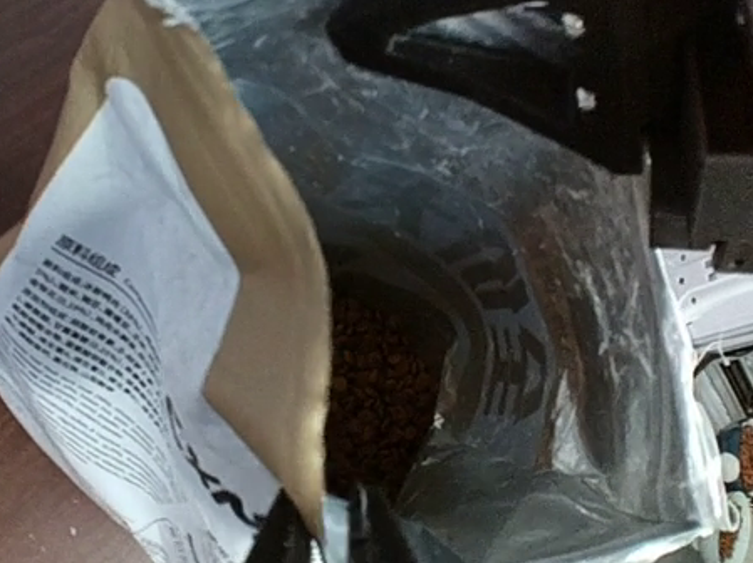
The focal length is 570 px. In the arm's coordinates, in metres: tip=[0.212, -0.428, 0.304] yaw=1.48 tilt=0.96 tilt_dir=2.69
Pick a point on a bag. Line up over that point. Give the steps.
Bag: pixel (145, 322)
Going straight down, the gripper lands at: (234, 494)
Offset right in the picture: about -0.028 m
Offset up in the picture: about 0.045 m
Picture right, in the arm's axes = (cos(yaw), sin(yaw)) = (cos(1.48), sin(1.48)) = (0.091, 0.996)
Picture up, in the arm's axes = (-sin(yaw), cos(yaw)) = (-0.996, 0.091)
Move = offset right * picture right + offset up * picture up = -0.028 * (0.091, 0.996) + 0.045 * (-0.996, 0.091) = (-0.047, -0.024) m
Target = tip + move = (0.212, -0.428) + (-0.047, -0.024) = (0.165, -0.452) m
Length of the move = sqrt((-0.047)^2 + (-0.024)^2) = 0.053 m
Lined up before moving (within 0.02 m)? 0.053 >= 0.02, so no
